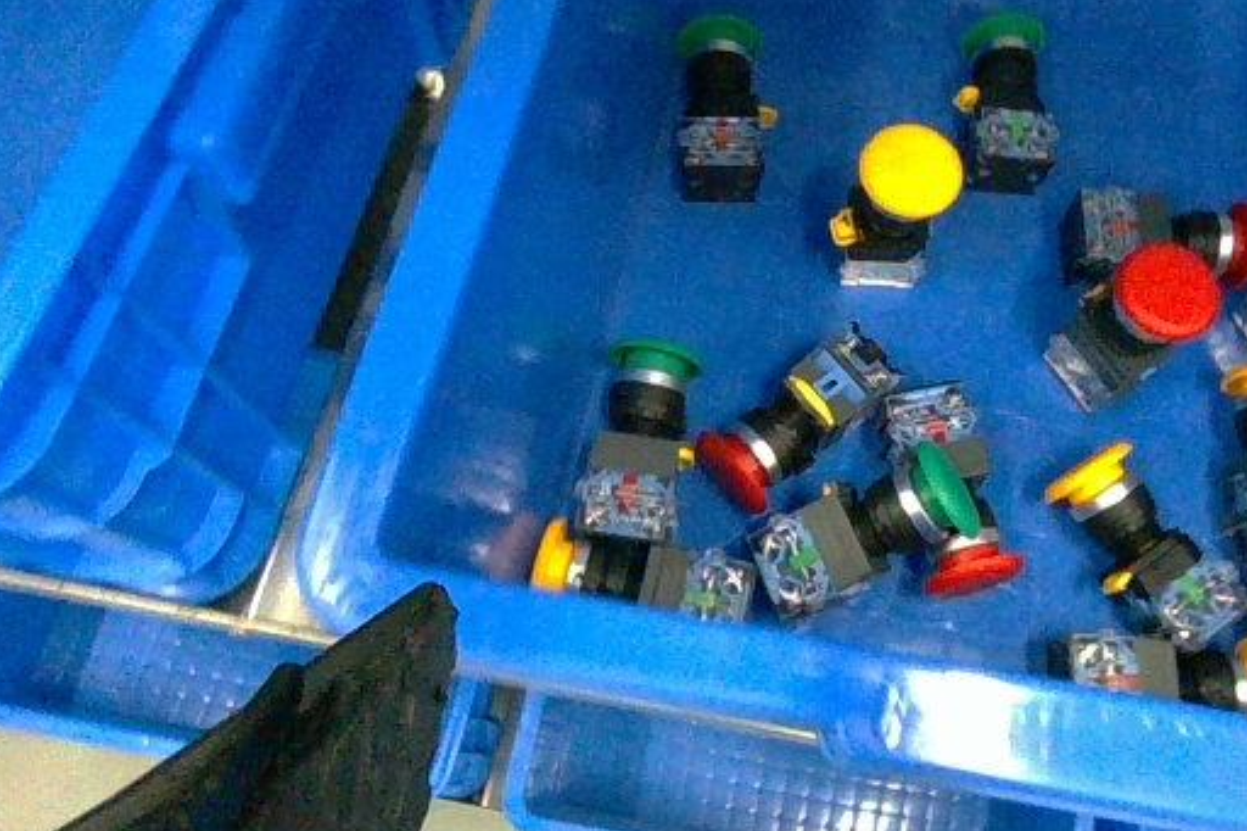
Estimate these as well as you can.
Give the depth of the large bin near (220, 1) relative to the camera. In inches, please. ~10.3 in
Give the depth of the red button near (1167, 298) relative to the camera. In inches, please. ~13.5 in
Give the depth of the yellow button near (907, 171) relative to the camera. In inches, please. ~13.9 in
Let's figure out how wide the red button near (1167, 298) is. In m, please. ~0.038 m
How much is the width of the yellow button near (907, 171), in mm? ~37 mm
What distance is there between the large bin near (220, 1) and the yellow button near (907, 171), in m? ~0.221 m
